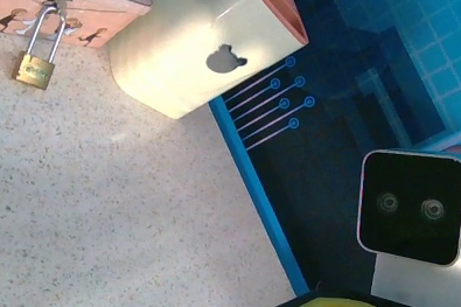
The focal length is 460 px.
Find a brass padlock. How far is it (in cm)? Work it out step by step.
Pixel: (34, 71)
Edges: (28, 85), (61, 2)
Size in pixels = √((61 - 28)² + (85 - 2)²) = 89 px
Real size ≈ 8.0 cm
Depth = focal length · real size / size in pixels = 460 · 8.0 / 89 = 41.3 cm
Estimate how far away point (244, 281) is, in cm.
57.8
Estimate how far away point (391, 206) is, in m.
0.181
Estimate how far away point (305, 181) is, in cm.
74.5
